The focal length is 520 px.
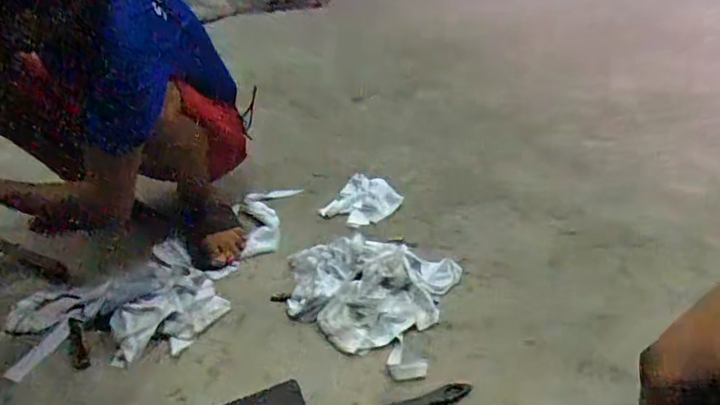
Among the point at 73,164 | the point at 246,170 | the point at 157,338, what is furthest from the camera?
the point at 246,170

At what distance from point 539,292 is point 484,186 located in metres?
0.339

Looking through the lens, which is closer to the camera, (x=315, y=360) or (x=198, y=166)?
(x=315, y=360)

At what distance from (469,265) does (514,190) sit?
10.90 inches

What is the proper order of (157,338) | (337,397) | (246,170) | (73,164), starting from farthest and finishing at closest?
(246,170) → (73,164) → (157,338) → (337,397)

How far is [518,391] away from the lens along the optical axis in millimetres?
841

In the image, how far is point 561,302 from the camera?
0.992 m

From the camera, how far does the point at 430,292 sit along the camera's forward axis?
3.329ft

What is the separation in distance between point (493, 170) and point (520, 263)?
281mm

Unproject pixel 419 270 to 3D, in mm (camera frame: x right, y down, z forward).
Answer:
(120, 138, 1050)

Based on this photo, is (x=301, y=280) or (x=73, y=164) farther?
(x=73, y=164)

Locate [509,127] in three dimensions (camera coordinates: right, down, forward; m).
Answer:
(0.468, -0.234, 1.627)

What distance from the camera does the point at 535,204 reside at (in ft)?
4.047

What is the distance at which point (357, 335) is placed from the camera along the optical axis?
0.929m

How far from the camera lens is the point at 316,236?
129.3 centimetres

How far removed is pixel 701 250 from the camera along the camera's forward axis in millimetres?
1066

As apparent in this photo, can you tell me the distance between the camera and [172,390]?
910mm

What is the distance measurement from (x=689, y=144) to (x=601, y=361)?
2.452 ft

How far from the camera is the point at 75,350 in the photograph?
989mm

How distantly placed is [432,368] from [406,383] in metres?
0.052

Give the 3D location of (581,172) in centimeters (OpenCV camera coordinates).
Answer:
(53.8, -7.2, 126.3)

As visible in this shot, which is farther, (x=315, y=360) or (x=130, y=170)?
(x=130, y=170)

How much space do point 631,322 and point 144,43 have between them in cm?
108.3
